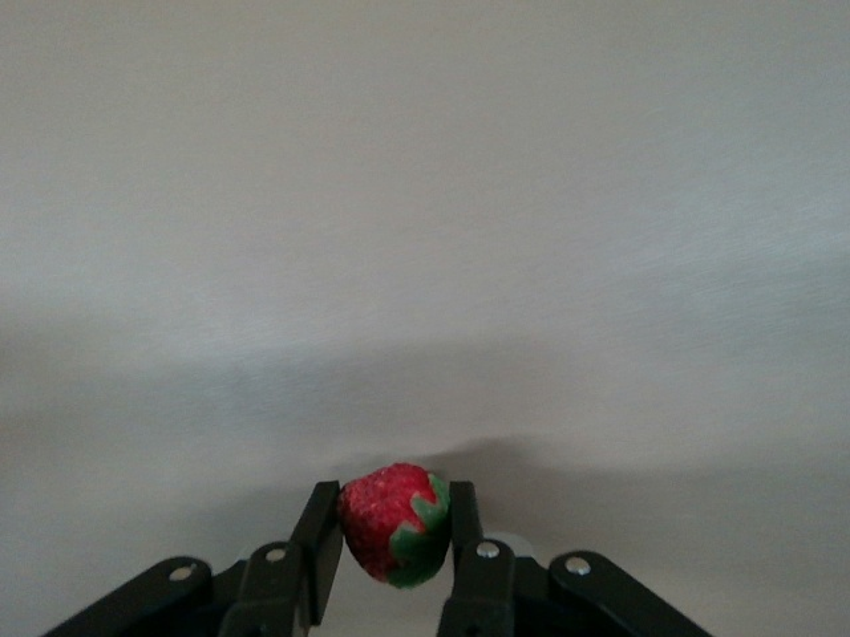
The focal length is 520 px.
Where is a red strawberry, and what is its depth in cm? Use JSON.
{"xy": [393, 510], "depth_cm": 13.3}
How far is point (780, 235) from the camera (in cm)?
16.0
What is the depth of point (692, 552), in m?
0.164
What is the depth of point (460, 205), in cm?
18.2
